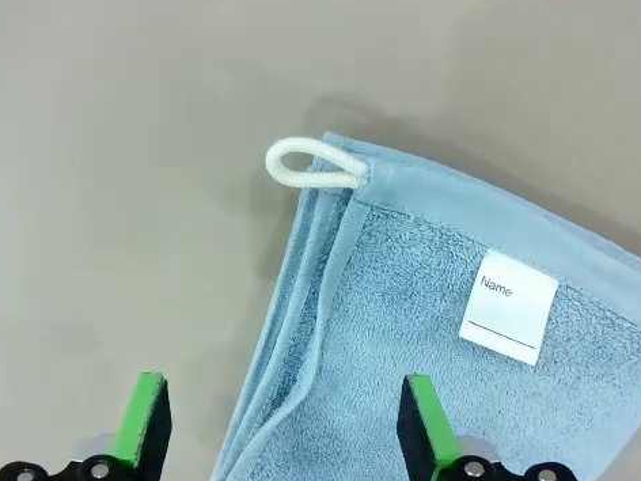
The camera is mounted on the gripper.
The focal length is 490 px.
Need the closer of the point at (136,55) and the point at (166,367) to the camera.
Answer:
The point at (136,55)
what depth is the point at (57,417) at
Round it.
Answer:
Roughly 24 centimetres
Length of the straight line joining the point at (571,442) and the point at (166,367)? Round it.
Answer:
Roughly 19 centimetres
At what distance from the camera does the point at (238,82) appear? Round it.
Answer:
Roughly 18 centimetres
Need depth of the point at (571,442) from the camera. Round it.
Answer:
Roughly 18 centimetres
